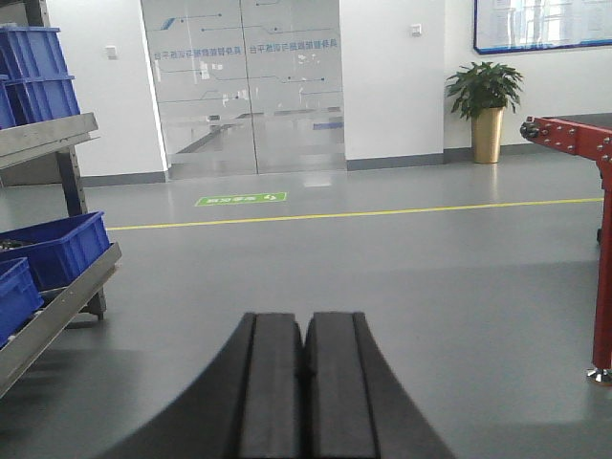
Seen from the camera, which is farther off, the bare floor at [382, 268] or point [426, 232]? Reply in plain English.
Measured from the camera, the farther of the bare floor at [382, 268] and point [426, 232] is point [426, 232].
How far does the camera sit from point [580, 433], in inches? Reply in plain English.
Seen from the camera, point [580, 433] lies at a depth of 50.3 inches.
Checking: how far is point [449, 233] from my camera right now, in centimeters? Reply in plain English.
The z-distance from the camera to point [449, 233] is 275.6 centimeters.
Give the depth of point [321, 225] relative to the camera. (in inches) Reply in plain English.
Point [321, 225] has a depth from the camera of 120.5 inches.
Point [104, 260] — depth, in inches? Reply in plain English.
The distance between the lens and point [104, 260] is 70.1 inches.
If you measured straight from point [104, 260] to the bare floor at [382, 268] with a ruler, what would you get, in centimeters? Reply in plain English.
The estimated distance from the bare floor at [382, 268] to point [104, 260] is 128.1 centimeters.
